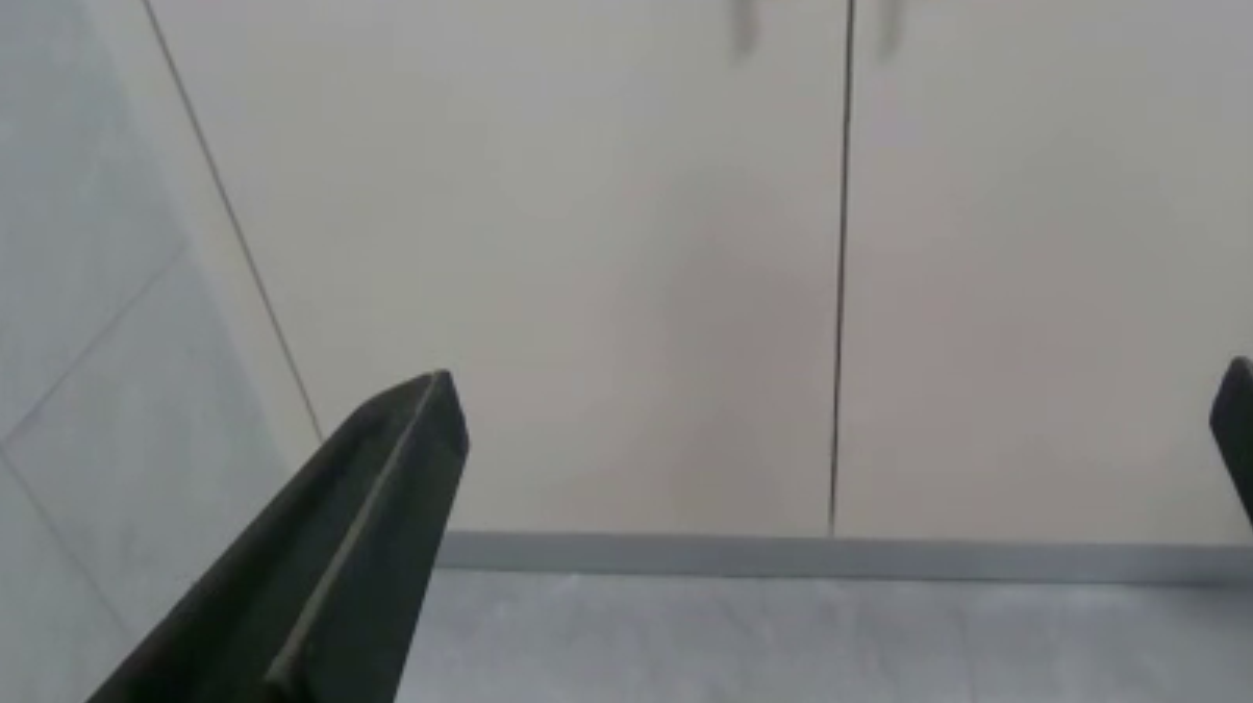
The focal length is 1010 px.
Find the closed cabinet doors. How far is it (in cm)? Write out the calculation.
Position in the image: (710, 185)
Endpoints: (232, 204), (838, 204)
Apparent size = 838 - 232 = 606 px
True size ≈ 39.2 cm
Distance = focal length * true size / apparent size = 1010 * 39.2 / 606 = 65.3 cm
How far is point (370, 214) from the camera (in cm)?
65.5
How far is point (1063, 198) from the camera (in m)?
0.633
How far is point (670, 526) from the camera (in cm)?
86.4
